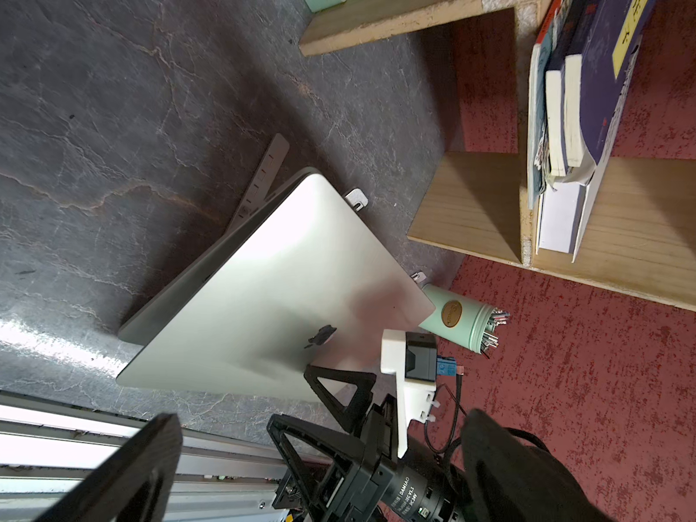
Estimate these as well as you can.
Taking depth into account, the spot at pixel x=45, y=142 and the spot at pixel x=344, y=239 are 21 cm apart.
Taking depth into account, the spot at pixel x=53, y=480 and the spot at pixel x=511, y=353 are 89 cm apart.
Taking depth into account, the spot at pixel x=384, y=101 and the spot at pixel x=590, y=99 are 25 cm apart.
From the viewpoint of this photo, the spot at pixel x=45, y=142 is 17 cm away.
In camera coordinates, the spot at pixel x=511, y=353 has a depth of 80 cm.
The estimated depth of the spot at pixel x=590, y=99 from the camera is 26 cm.
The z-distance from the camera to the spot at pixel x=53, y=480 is 22 cm.
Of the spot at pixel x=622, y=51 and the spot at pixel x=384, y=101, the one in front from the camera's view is the spot at pixel x=622, y=51.
